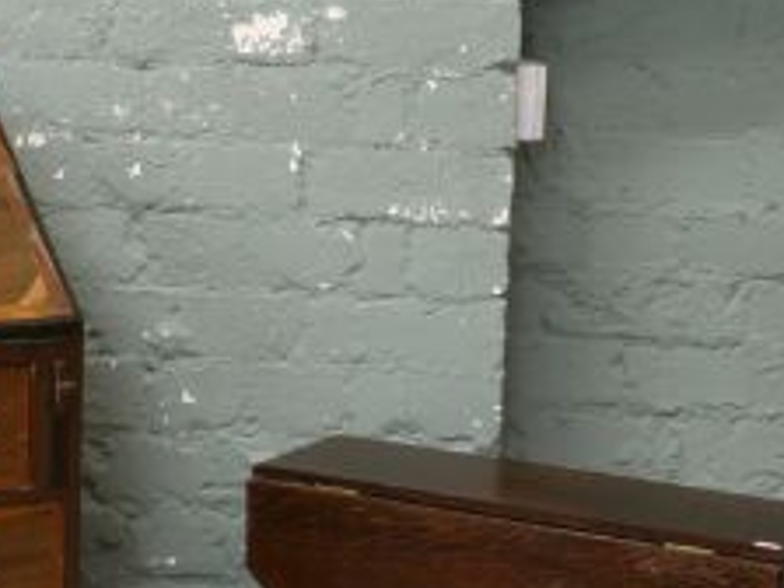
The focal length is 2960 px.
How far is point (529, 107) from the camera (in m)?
4.137
